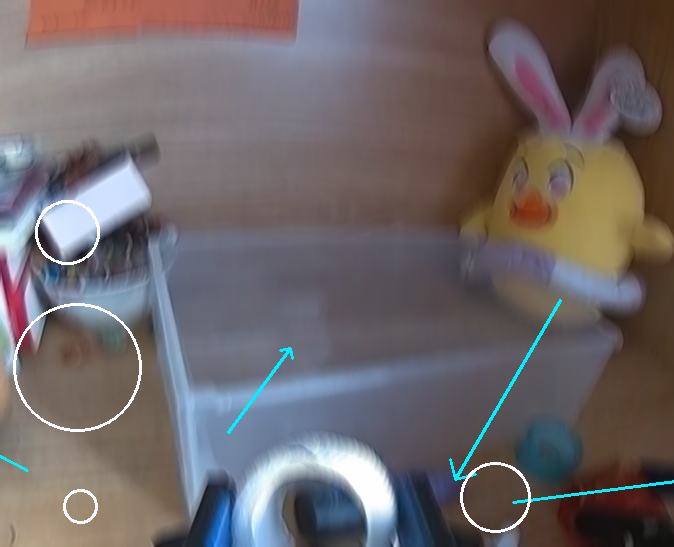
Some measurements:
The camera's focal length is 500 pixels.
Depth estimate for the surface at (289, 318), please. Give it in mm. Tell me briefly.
Maybe 357 mm.
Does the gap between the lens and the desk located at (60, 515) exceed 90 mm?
Yes
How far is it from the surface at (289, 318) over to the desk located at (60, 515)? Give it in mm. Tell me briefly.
About 209 mm, straight-line.
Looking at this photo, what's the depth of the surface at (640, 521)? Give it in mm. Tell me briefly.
About 169 mm from the camera.
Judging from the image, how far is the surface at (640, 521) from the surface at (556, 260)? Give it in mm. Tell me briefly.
About 225 mm, straight-line.
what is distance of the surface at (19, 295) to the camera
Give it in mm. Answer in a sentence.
It's about 269 mm away.
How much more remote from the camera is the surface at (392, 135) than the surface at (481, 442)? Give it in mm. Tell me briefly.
By about 175 mm.
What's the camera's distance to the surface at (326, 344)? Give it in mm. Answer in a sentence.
The surface at (326, 344) sits about 348 mm away.
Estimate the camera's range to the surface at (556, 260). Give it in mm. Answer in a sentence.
I'd estimate 359 mm.
